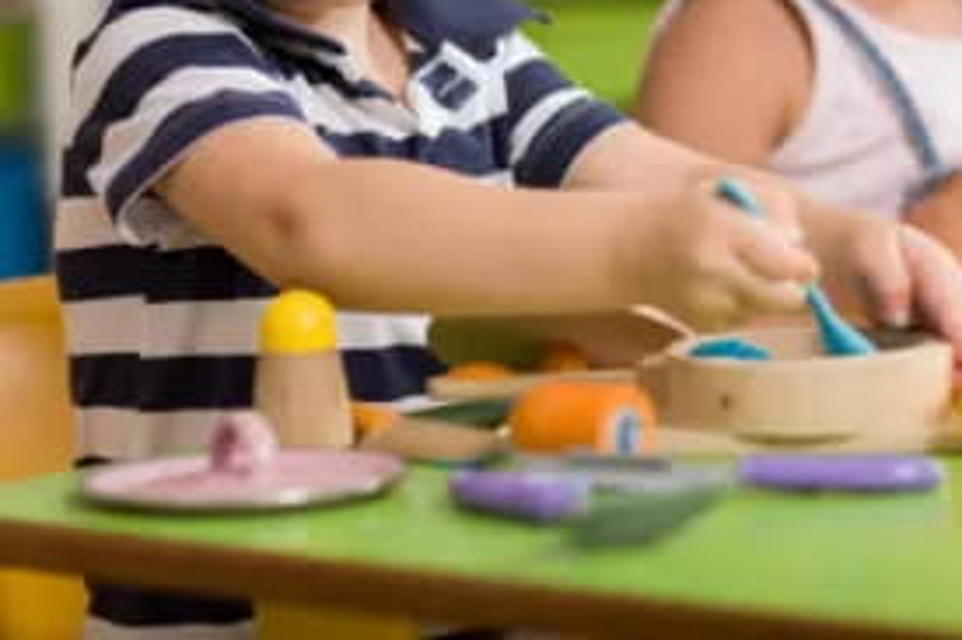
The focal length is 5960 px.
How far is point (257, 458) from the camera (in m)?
2.231
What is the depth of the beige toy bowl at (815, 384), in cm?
231.8
